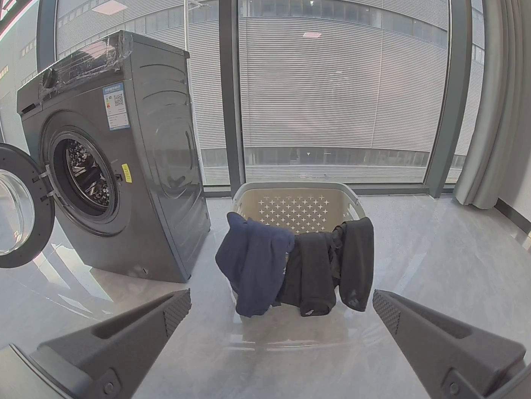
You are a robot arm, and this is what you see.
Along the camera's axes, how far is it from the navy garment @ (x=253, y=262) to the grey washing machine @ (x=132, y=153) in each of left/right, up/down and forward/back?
Left by 313 mm, up by 275 mm and back by 44 mm
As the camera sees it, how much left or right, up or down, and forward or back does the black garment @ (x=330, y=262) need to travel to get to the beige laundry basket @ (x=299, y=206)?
Left by 55 mm, up by 128 mm and forward by 248 mm
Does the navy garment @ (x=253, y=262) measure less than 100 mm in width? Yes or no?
No
